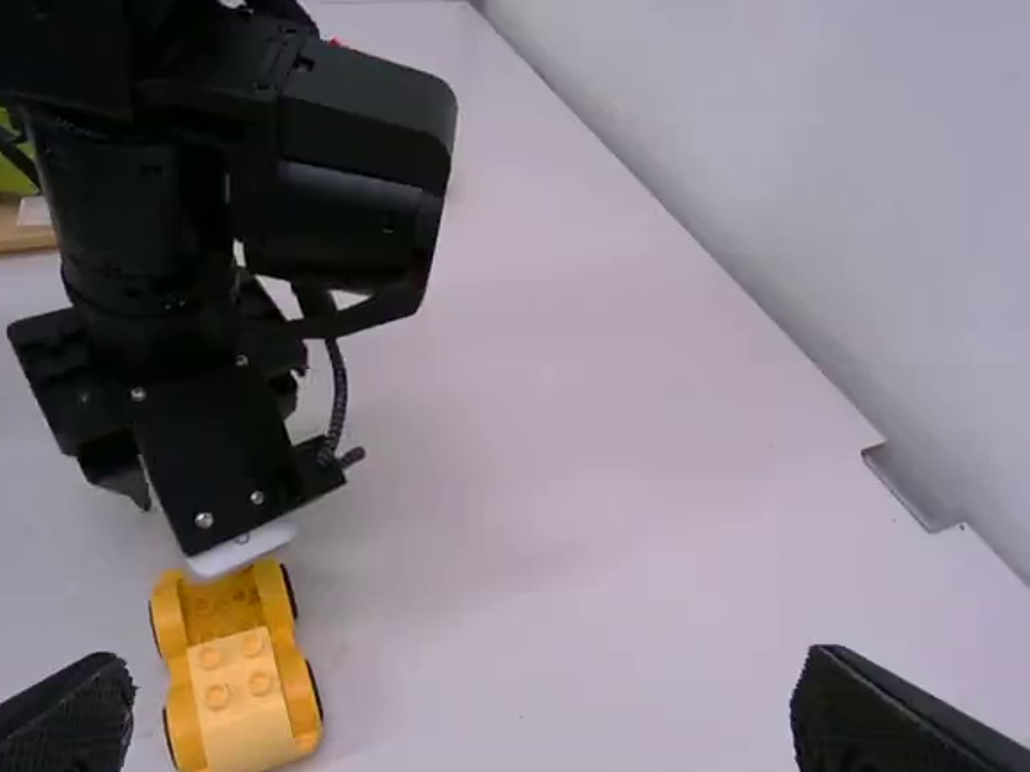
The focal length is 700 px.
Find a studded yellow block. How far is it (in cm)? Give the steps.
Location: (242, 705)
Edges: (173, 682), (307, 663)
Size in pixels = √((307 − 173)² + (682 − 663)²) = 135 px
True size ≈ 5.3 cm
Depth = focal length × true size / size in pixels = 700 × 5.3 / 135 = 27.5 cm
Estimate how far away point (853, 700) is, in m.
0.081
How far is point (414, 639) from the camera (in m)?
0.331
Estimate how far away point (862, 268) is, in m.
0.478
